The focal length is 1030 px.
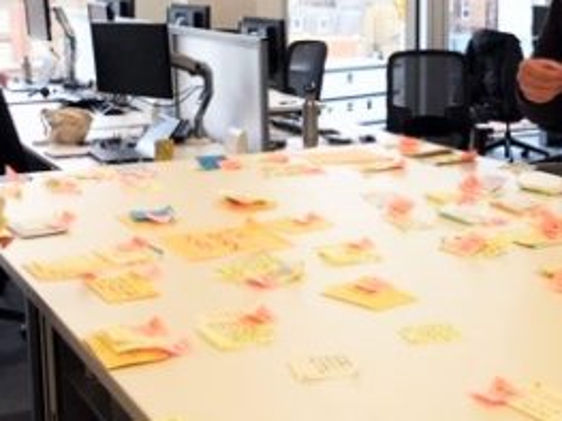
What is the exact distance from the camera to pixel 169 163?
298cm

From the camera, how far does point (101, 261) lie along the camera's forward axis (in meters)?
1.93

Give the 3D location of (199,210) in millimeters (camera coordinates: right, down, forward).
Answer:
(-180, 0, 2338)

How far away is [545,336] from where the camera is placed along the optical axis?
1.49m

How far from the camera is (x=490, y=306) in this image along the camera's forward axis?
64.2 inches

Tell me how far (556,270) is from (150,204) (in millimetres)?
1017

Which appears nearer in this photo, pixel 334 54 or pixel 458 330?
pixel 458 330

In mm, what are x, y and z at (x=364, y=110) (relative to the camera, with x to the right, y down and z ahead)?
(739, -886, 9052)

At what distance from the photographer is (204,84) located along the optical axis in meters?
3.92

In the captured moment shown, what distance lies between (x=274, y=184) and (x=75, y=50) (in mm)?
4147

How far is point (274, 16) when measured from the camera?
27.3 ft

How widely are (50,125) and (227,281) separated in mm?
2723

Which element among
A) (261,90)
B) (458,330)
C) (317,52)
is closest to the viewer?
(458,330)

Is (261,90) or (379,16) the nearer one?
(261,90)

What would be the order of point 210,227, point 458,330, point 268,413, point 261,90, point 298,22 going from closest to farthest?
point 268,413 → point 458,330 → point 210,227 → point 261,90 → point 298,22

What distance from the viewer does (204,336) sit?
1.53 meters

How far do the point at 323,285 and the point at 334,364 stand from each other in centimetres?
37

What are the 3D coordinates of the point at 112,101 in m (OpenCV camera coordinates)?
(-0.87, -0.57, 5.46)

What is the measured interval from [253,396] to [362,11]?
26.6 feet

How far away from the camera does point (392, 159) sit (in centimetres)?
289

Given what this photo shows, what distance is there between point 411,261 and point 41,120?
322 centimetres

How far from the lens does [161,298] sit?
172cm
